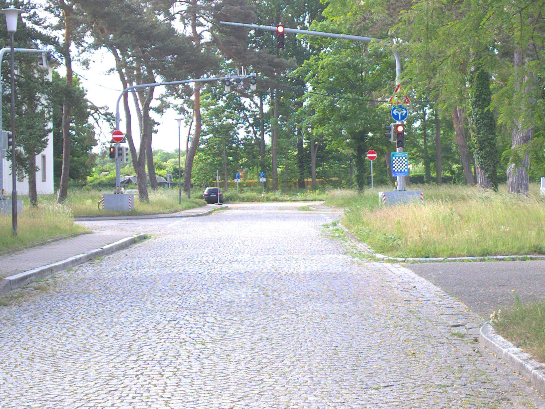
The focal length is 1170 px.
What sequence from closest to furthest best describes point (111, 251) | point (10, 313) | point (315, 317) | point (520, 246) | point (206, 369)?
point (206, 369)
point (315, 317)
point (10, 313)
point (520, 246)
point (111, 251)

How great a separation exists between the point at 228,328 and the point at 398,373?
3.15m

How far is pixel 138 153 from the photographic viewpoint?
5925 cm

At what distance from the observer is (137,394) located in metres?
8.45

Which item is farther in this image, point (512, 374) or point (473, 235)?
point (473, 235)

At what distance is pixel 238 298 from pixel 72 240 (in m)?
15.6

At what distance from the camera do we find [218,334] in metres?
11.7

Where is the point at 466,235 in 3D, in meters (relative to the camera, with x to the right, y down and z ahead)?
(4.15, 0.65, 24.94)

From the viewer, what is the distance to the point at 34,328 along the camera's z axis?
12.9 meters

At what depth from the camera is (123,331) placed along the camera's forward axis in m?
12.1

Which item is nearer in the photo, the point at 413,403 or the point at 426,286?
the point at 413,403

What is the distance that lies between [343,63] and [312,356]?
59.7 metres

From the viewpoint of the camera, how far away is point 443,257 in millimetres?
22801

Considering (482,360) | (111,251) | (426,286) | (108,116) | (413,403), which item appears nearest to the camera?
(413,403)

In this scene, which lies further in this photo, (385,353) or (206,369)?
(385,353)

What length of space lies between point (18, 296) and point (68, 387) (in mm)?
8091

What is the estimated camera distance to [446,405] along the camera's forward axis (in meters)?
8.15

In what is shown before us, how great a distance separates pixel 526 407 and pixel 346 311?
5.60 meters

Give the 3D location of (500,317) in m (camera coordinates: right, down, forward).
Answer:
(2.62, 1.30, 13.43)

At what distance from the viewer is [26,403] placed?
8275 millimetres

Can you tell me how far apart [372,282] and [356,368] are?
828cm

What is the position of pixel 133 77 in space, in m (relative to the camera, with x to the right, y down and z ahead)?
(-7.80, -7.05, 65.40)

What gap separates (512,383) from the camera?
9129 mm
